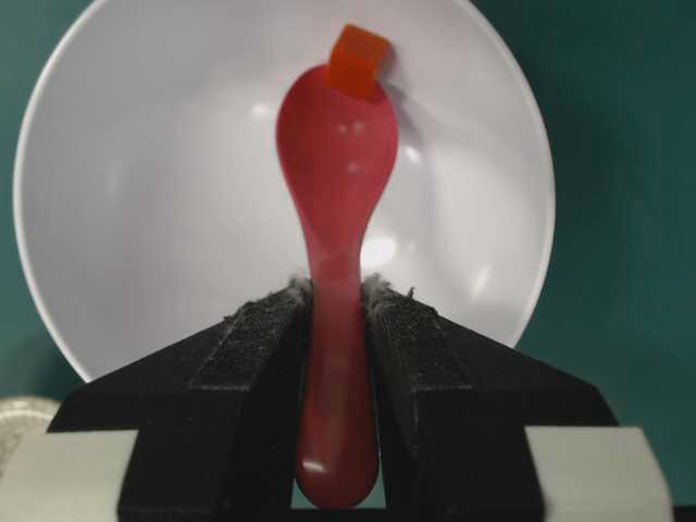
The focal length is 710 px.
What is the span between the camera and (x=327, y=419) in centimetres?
12.5

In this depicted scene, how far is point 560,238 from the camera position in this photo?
26.3 centimetres

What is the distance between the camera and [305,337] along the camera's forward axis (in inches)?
5.30

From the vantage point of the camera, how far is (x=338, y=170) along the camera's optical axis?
6.74 inches

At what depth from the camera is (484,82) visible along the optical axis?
202 millimetres

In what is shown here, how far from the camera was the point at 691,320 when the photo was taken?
0.865 ft

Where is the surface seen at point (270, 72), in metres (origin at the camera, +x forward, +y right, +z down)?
(0.235, -0.024, -0.066)

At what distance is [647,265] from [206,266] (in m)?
0.162

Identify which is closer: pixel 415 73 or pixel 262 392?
pixel 262 392

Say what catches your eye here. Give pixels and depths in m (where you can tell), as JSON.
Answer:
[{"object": "bowl", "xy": [131, 218], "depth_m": 0.236}, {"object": "spoon", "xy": [337, 162], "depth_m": 0.173}, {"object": "tiny red block", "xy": [356, 60]}]

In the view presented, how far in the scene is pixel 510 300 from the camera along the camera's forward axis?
20.5cm

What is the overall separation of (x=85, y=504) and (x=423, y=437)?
0.037m

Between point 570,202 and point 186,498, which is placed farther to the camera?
point 570,202

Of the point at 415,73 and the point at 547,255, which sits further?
the point at 415,73

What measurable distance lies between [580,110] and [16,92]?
21.0 centimetres

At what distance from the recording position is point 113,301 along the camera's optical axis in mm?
227

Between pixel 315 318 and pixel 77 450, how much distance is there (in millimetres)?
70

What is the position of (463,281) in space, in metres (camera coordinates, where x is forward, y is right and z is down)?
(0.225, 0.038, 0.003)
